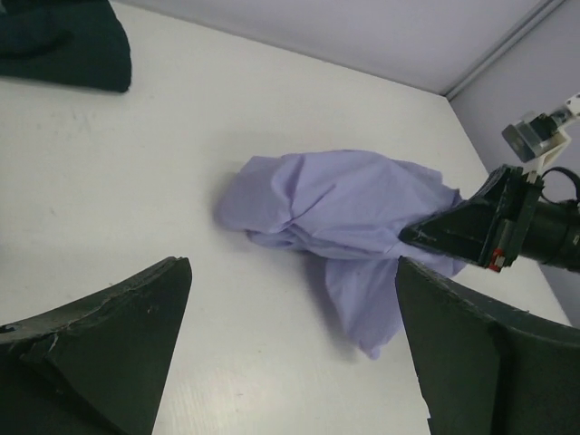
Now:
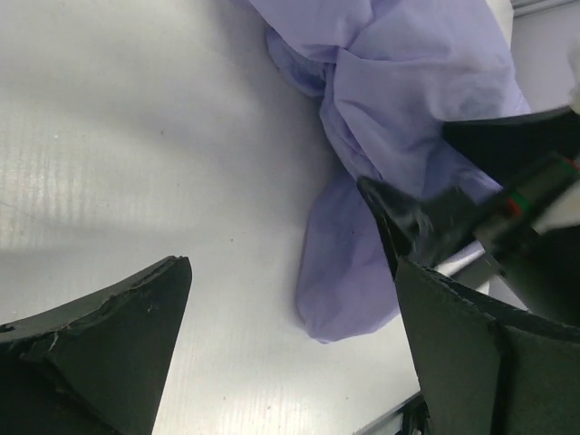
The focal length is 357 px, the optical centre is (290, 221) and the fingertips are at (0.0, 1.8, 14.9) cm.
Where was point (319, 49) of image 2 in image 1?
[281, 225]
